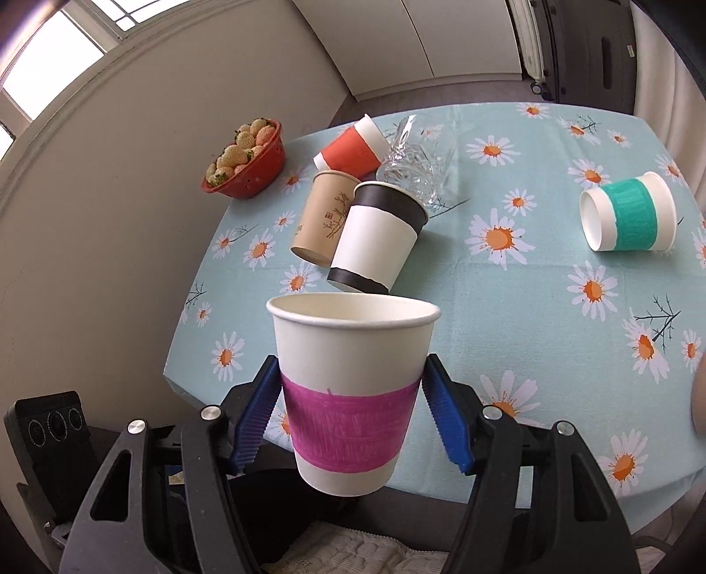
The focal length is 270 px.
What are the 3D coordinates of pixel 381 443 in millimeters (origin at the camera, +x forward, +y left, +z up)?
(98, -13, -62)

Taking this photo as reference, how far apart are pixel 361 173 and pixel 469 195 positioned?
0.135 m

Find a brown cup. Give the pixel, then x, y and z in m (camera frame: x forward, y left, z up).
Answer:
(324, 217), at (0.255, 0.024, 0.074)

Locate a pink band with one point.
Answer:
(350, 434)

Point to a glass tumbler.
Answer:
[418, 155]

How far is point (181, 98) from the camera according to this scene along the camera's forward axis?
529 mm

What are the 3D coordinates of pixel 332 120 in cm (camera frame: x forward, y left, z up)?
(123.7, 9.2, 92.4)

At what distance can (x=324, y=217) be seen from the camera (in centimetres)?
25.5

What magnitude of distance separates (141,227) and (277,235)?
45.9cm

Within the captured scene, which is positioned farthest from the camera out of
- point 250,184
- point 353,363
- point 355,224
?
point 250,184

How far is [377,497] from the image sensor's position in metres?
0.508

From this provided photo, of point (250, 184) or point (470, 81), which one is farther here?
point (470, 81)

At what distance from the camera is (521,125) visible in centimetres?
26.2

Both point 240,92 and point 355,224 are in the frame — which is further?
point 240,92

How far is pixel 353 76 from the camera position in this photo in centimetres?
119.1

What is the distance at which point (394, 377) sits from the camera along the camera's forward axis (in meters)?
0.090

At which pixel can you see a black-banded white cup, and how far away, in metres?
(374, 239), 0.213 metres

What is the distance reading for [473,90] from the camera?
3.252ft

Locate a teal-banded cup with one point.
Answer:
(626,212)

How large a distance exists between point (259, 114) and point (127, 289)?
764 millimetres

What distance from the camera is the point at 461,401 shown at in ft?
0.274

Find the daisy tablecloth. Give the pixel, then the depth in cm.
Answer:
(507, 309), 19.6 cm

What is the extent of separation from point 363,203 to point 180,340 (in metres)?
0.361
